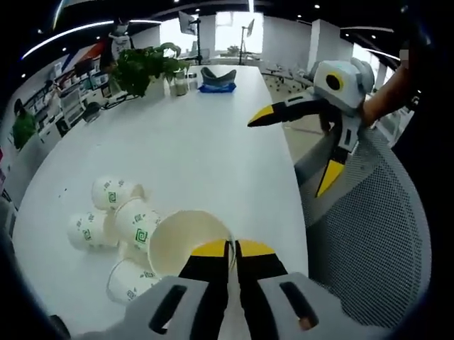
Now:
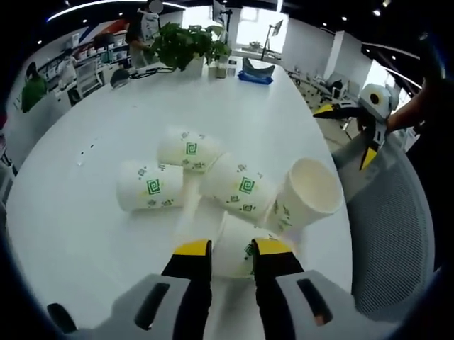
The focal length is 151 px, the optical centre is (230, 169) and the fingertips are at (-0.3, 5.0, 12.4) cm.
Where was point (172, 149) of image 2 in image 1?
[101, 198]
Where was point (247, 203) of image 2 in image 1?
[146, 252]
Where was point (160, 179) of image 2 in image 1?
[90, 229]
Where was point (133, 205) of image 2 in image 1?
[81, 247]
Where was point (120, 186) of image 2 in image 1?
[70, 235]
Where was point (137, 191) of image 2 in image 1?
[80, 238]
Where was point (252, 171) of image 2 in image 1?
[150, 218]
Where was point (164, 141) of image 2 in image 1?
[96, 191]
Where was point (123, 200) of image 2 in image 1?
[76, 244]
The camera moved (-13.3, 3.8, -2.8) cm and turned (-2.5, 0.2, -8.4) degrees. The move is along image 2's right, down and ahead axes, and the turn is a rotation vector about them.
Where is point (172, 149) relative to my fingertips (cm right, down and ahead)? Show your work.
In image 1: (101, 198)
Lens distortion: too large to triangulate
Depth ≈ 20.0 cm
Right of the camera ≈ -8.1 cm
Down from the camera ≈ -2.8 cm
Offset = (right, down, depth) - fingertips = (-8.1, -2.8, 20.0) - (-0.3, 5.0, 12.4) = (-7.8, -7.8, 7.6) cm
If I closed now, would that point be between the fingertips? no
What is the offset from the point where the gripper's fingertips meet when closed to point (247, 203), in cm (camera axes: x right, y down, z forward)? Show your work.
In image 1: (146, 252)
Lens distortion: too large to triangulate
Depth ≈ 17.1 cm
Right of the camera = (x - centre x) · depth / focal length = (247 - 230) · 17.1 / 151 = 1.9 cm
Down from the camera = (y - centre y) · depth / focal length = (203 - 169) · 17.1 / 151 = 3.9 cm
Offset = (right, down, depth) - fingertips = (1.9, 3.9, 17.1) - (-0.3, 5.0, 12.4) = (2.2, -1.1, 4.7) cm
If I closed now, would that point be between the fingertips? no
